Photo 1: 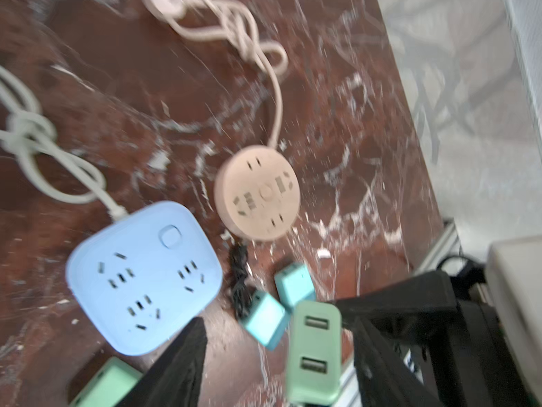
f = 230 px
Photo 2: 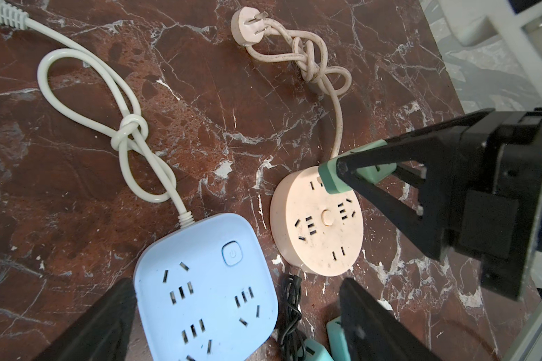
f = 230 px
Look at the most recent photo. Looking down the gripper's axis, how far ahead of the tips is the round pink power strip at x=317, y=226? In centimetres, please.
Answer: 11.4 cm.
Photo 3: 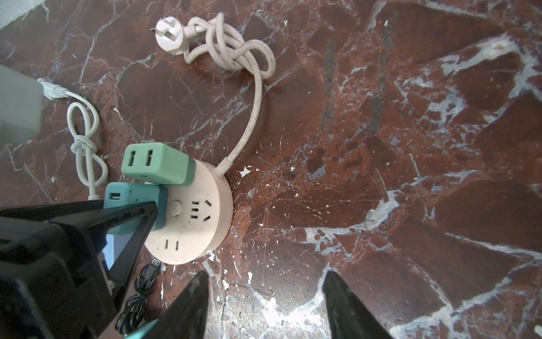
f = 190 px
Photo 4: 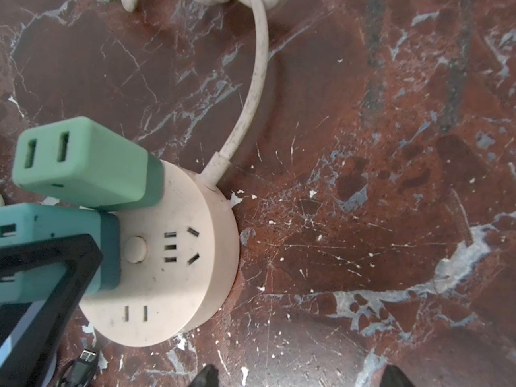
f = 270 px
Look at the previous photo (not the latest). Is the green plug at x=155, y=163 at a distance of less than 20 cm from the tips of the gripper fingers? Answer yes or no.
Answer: Yes.
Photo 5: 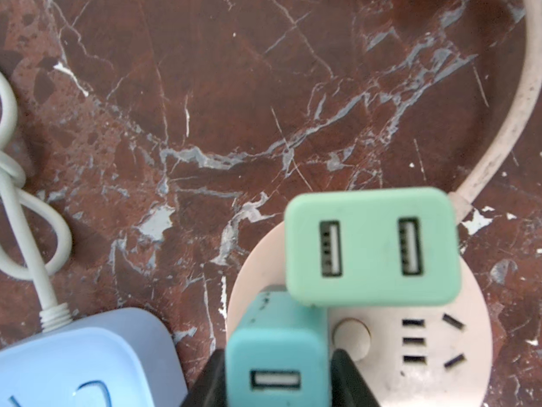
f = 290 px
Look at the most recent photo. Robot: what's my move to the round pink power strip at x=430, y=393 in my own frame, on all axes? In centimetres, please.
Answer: Right 5.6 cm, then down 2.0 cm, then forward 0.5 cm.
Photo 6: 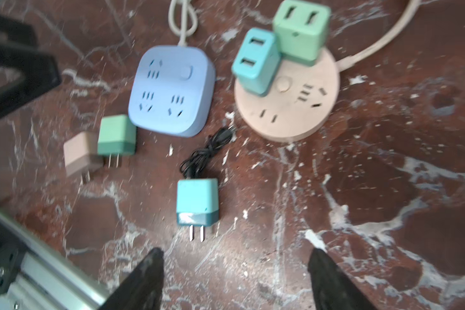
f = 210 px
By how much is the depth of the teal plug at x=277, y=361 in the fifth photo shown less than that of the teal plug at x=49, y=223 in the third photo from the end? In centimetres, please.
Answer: 5.0 cm.
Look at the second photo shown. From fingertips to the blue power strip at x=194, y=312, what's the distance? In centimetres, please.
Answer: 9.1 cm.
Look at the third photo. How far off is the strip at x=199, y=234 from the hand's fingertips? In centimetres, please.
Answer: 10.5 cm.
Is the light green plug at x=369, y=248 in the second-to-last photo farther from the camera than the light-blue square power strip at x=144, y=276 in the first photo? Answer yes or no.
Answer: No.
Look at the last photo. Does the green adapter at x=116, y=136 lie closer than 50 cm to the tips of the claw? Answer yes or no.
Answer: Yes.
